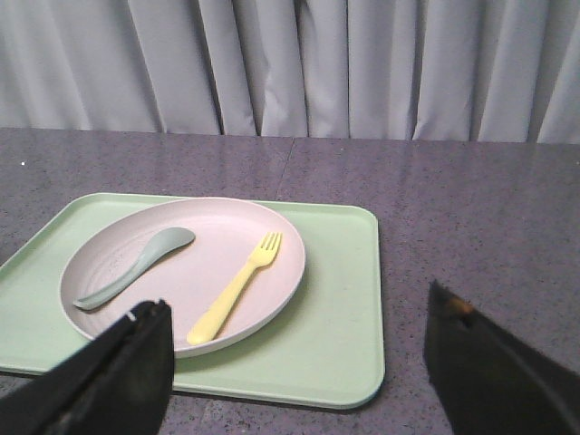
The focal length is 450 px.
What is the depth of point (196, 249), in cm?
48.0
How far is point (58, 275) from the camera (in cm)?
45.9
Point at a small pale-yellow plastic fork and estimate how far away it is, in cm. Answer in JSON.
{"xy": [263, 256], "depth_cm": 45.9}
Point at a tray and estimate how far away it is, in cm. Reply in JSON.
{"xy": [317, 357], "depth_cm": 35.8}
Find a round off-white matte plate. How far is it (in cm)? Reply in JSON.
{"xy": [190, 276], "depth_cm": 44.4}
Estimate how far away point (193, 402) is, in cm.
33.1
